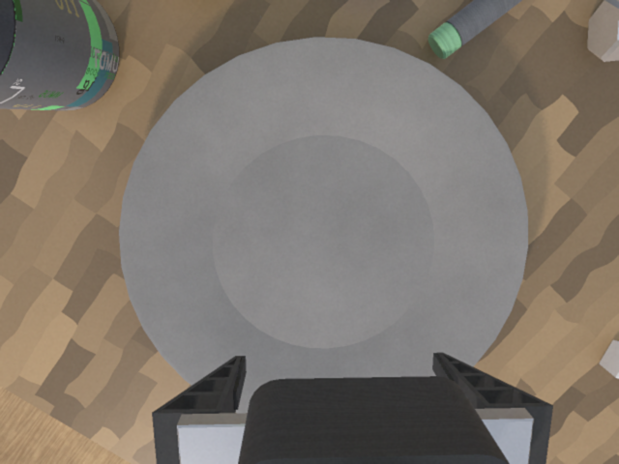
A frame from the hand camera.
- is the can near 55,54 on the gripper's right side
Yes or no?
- no
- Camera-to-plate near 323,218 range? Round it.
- Roughly 30 cm from the viewpoint.
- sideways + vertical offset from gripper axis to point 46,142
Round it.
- Needs 18 cm to the left and 8 cm up to point at point 46,142.
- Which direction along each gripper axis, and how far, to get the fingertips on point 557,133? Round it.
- Approximately 15 cm to the right, 9 cm up and 13 cm forward.
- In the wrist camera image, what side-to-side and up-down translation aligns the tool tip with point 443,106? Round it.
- That's 7 cm to the right and 10 cm up.
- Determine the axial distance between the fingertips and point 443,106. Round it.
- Around 11 cm forward.
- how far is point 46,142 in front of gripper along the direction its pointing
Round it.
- Roughly 13 cm ahead of the tips.
